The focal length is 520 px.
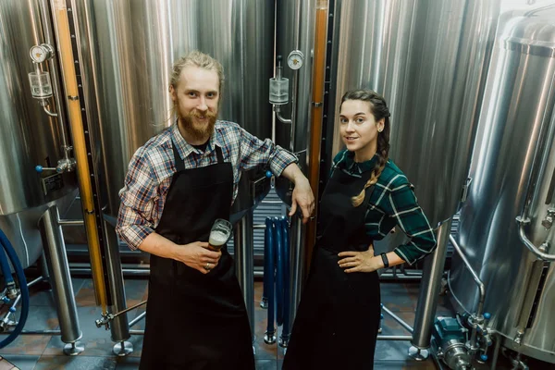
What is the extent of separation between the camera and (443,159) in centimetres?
213

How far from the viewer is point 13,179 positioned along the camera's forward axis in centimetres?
228

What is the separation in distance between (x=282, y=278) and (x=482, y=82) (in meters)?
1.29

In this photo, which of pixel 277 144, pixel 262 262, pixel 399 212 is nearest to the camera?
pixel 399 212

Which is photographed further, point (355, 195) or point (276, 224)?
point (276, 224)

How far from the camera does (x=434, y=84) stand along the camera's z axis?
1945mm

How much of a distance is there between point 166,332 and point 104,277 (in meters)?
0.59

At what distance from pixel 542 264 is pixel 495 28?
3.55 feet

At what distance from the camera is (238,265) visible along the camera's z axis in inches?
105

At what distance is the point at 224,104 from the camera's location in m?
2.11

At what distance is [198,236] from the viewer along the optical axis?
1.88m

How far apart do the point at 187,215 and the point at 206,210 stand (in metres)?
0.07

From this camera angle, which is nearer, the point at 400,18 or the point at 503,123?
the point at 400,18

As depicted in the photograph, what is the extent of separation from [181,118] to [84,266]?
228cm

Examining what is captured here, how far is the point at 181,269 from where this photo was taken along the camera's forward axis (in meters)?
1.92

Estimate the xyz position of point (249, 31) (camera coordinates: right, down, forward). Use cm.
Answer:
(-11, -60, 205)

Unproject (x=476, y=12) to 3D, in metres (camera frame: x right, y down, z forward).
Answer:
(0.73, -0.63, 1.91)

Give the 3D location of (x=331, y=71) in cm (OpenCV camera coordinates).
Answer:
(20, -42, 194)

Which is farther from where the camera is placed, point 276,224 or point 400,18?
point 276,224

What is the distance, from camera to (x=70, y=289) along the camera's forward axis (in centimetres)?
276

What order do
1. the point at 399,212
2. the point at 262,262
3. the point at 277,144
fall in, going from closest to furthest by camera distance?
the point at 399,212 < the point at 277,144 < the point at 262,262

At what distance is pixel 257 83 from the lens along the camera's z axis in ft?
7.18

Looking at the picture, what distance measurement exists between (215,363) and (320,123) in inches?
41.0
